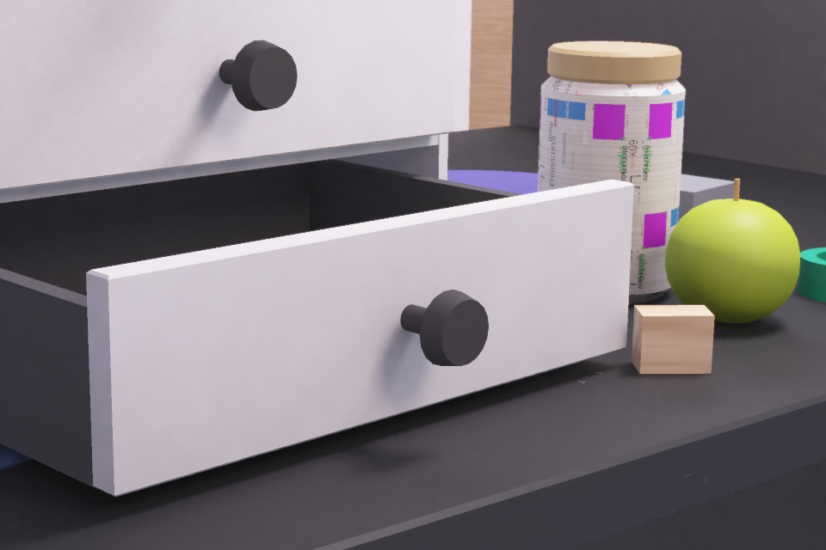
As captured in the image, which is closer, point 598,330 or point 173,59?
point 173,59

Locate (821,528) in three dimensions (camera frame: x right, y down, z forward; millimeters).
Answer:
(312, 194, 1221)

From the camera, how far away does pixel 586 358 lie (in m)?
0.66

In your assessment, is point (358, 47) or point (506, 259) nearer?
point (506, 259)

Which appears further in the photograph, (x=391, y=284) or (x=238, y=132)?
(x=238, y=132)

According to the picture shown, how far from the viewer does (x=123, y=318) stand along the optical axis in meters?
0.49

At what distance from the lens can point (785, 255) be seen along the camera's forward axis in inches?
28.71

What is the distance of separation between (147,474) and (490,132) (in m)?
0.89

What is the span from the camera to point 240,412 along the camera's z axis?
53.3 centimetres

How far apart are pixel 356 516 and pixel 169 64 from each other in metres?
0.20

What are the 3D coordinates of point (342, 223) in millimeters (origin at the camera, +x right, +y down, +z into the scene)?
(-34, -25, 782)

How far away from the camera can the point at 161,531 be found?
0.50 metres

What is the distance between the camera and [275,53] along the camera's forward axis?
0.62m

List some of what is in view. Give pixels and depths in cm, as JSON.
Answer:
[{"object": "block", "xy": [673, 339], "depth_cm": 66.8}]

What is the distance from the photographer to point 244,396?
0.53 m

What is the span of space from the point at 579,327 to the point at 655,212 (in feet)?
0.45

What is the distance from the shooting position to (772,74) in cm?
119.9

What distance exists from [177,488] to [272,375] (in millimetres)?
49
